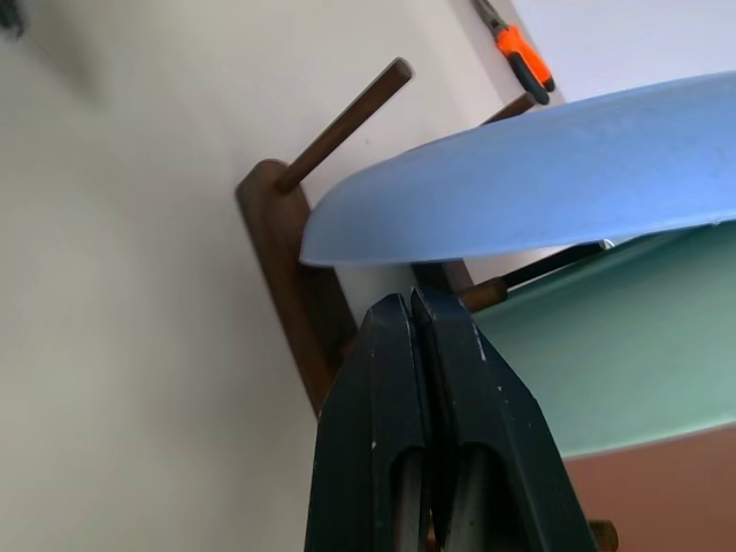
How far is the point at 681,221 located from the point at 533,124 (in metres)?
0.036

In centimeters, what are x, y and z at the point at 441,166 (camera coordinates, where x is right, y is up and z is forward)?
(1.8, 2.5, 10.5)

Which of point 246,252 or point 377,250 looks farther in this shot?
point 246,252

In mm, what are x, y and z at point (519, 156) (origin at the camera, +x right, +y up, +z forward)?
(32, 24, 94)

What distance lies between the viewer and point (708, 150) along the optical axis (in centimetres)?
8.3

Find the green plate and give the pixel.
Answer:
(610, 344)

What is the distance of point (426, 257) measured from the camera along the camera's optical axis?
101 millimetres

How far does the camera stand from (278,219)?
19.2 centimetres

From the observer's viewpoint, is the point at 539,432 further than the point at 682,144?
No

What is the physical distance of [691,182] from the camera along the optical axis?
8.1 centimetres

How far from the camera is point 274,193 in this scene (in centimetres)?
19.5

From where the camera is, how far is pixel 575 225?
83 millimetres

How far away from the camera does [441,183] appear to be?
0.335 ft

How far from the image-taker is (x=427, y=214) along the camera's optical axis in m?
0.101

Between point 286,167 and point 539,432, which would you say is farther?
point 286,167

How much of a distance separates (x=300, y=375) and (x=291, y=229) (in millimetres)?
62

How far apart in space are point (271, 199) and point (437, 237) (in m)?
0.111

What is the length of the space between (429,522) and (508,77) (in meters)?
0.509
